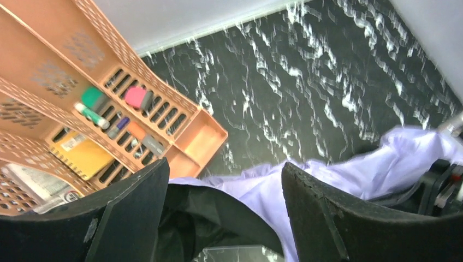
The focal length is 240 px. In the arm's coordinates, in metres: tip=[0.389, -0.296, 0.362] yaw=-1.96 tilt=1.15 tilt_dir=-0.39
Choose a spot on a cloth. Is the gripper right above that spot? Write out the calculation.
Cloth: at (381, 172)
Where the gripper would land: (224, 186)
Gap right in the picture ~ 0.240 m
Gap up in the picture ~ 0.015 m
Picture right, in the arm's axes = (cos(yaw), sin(yaw)) = (cos(-1.96), sin(-1.96)) = (-0.379, -0.925)
Picture up, in the arm's axes = (-sin(yaw), cos(yaw)) = (0.925, -0.379)
Move = gap right * picture right + gap up * picture up = 0.240 * (-0.379, -0.925) + 0.015 * (0.925, -0.379) = (-0.077, -0.228) m
Goal = tip + move = (0.389, -0.296) + (-0.077, -0.228) = (0.312, -0.524) m
Distance to move = sqrt((-0.077)**2 + (-0.228)**2) = 0.241 m
Lined up (within 0.02 m)? 0.241 >= 0.02, so no
